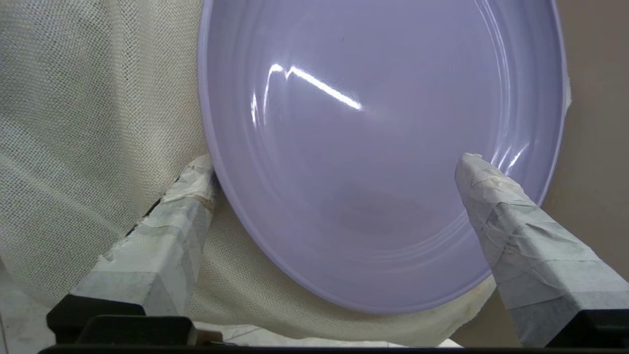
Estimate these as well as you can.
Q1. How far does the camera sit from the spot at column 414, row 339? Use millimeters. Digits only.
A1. 163

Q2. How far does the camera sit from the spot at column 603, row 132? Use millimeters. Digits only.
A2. 193

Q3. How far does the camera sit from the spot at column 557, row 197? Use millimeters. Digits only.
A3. 202

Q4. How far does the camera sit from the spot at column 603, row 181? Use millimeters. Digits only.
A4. 185

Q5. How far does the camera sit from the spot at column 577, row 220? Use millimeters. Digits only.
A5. 190

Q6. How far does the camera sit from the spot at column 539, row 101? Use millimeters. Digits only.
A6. 181

